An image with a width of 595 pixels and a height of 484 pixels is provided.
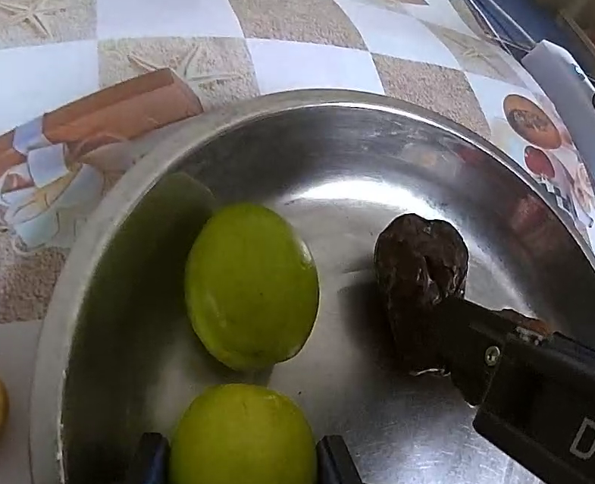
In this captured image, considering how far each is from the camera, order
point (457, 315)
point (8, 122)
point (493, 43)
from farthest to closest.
point (493, 43)
point (8, 122)
point (457, 315)

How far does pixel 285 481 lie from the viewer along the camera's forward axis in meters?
0.093

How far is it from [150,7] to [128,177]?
0.128m

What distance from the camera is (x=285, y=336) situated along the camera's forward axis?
12.3 centimetres

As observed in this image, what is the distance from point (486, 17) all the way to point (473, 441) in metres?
0.351

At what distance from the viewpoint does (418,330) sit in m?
0.148

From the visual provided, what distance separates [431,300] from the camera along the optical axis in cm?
14.7

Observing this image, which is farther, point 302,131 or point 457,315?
point 302,131

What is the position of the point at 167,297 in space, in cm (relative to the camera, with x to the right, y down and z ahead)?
(-3.9, 1.6, 13.6)

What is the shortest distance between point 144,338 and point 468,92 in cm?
22.0

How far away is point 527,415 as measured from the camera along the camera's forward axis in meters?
0.068

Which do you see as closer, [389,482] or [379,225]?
[389,482]

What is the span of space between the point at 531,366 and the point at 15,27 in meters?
0.229

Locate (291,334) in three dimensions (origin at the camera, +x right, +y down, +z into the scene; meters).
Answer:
(-0.002, 0.025, 0.124)

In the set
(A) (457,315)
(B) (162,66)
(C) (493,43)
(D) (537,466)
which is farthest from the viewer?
(C) (493,43)

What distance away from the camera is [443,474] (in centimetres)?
14.9

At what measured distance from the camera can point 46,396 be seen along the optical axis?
90 mm

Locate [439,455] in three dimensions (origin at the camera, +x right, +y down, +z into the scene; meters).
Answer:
(0.054, 0.075, 0.152)

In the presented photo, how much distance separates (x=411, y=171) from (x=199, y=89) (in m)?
0.092

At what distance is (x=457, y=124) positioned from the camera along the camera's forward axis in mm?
188

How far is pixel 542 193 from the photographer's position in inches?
7.53

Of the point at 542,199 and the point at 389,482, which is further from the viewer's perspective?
the point at 542,199

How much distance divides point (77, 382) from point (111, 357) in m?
0.016
